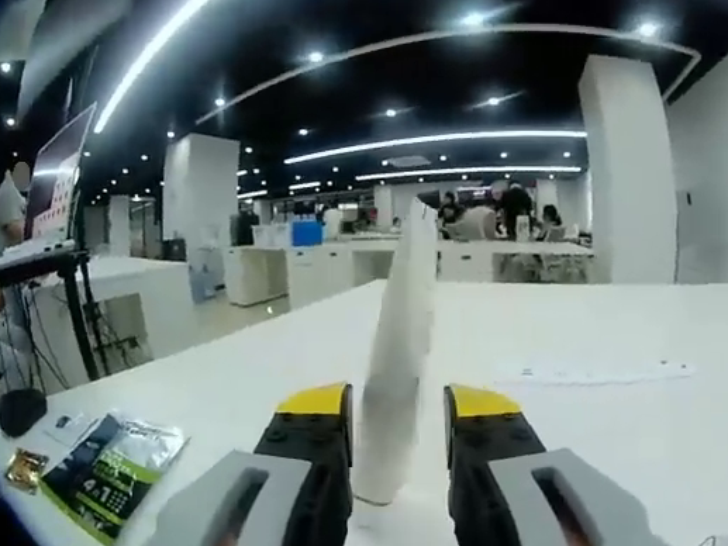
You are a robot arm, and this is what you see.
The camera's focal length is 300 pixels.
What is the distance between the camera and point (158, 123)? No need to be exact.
In this image, the depth of point (158, 123) is roughly 336 cm.
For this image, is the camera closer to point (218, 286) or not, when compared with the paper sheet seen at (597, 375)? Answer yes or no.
no
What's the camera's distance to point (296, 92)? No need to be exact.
In camera coordinates, point (296, 92) has a depth of 325 cm.
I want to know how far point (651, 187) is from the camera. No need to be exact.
From the lens, point (651, 187) is about 145 cm away.
